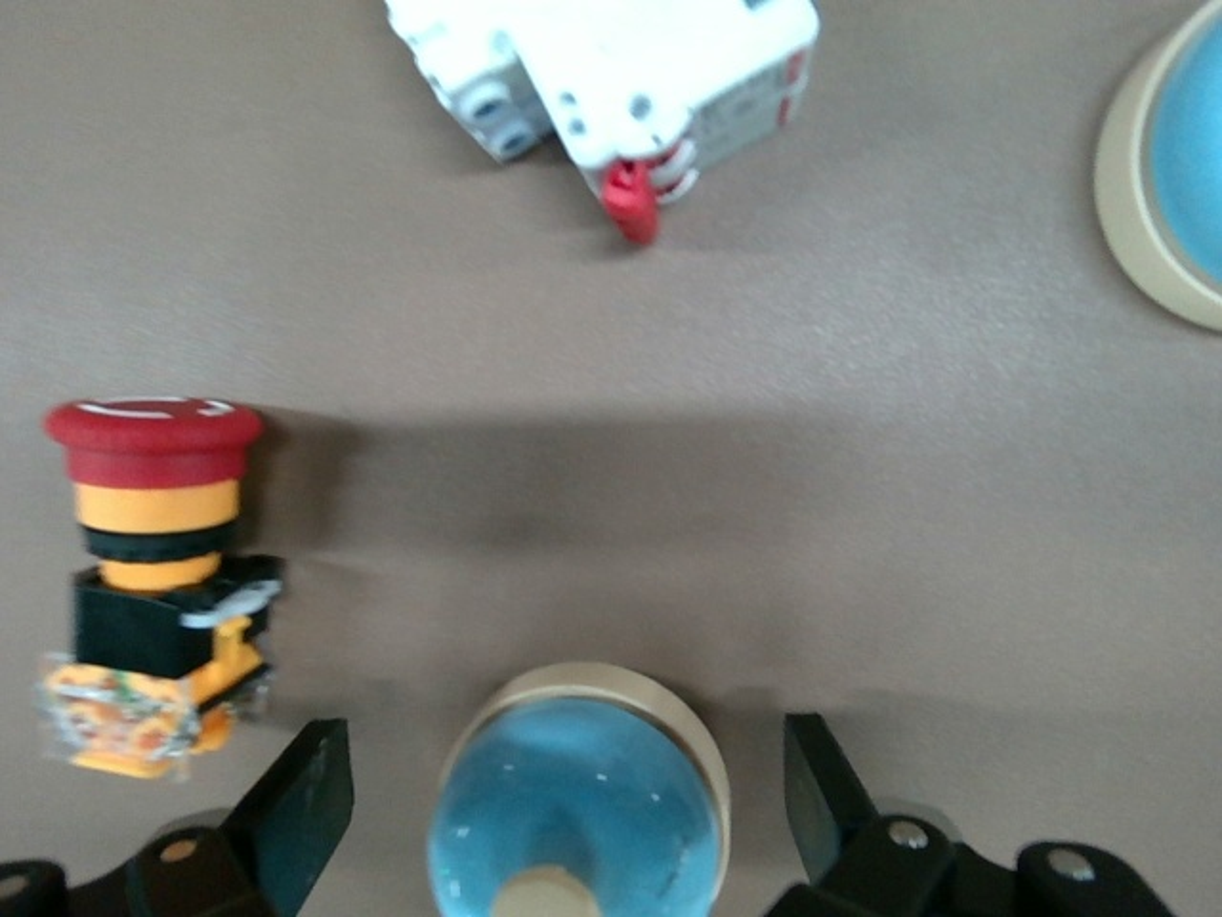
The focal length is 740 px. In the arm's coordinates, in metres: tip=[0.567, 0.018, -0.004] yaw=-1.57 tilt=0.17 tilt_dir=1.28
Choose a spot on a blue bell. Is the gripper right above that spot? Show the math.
Blue bell: at (577, 805)
Spot straight below the gripper: (566, 730)
Offset right in the image ≈ 0.008 m
Offset up in the image ≈ -0.002 m
Image right, in the arm's axes = (cos(yaw), sin(yaw)) = (cos(-1.57), sin(-1.57)) = (0.001, -1.000)
Image up, in the arm's axes = (-sin(yaw), cos(yaw)) = (1.000, 0.001)
Move = offset right × image right + offset up × image up = 0.008 × (0.001, -1.000) + (-0.002) × (1.000, 0.001) = (-0.002, -0.008) m
New position = tip + move = (0.567, 0.018) + (-0.002, -0.008) = (0.565, 0.010) m
Length of the move = √((-0.002)² + (-0.008)²) = 0.008 m
Lined up (within 0.02 m)? 0.008 < 0.02, so yes
